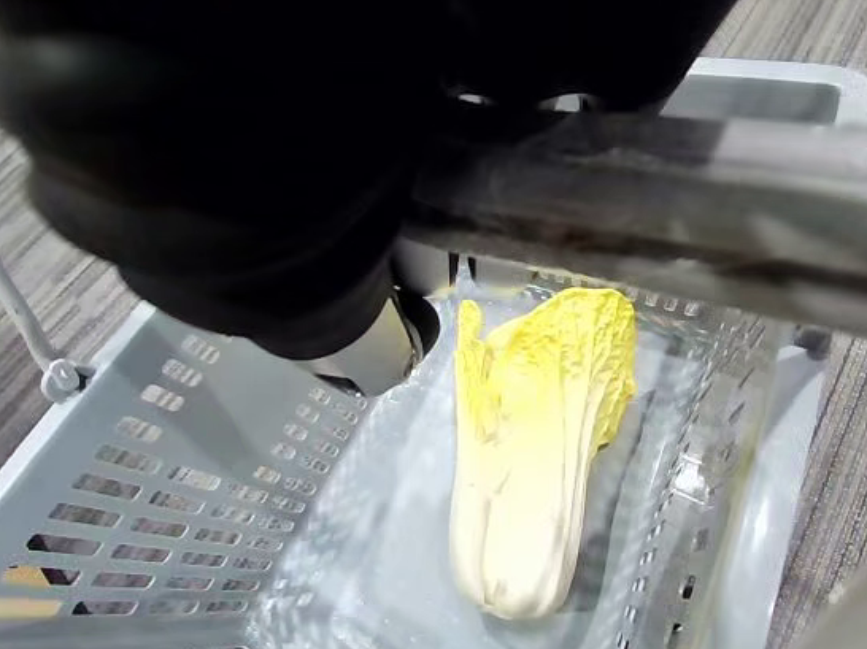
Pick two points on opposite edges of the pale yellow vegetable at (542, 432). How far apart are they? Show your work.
Real span ≈ 16.8 cm
Endpoints: (537, 615), (547, 301)
Apparent span = √((547 − 537)² + (615 − 301)²) = 314 px
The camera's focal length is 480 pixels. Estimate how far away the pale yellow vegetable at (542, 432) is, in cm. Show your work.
Distance from the camera = focal length × real span ÷ apparent span = 480 × 16.8 ÷ 314 = 25.7 cm
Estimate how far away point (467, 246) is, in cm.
7.6
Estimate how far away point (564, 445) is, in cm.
26.4
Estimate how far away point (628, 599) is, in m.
0.273
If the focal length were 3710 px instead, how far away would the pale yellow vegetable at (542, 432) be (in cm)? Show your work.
Distance from the camera = focal length × real span ÷ apparent span = 3710 × 16.8 ÷ 314 = 198.5 cm
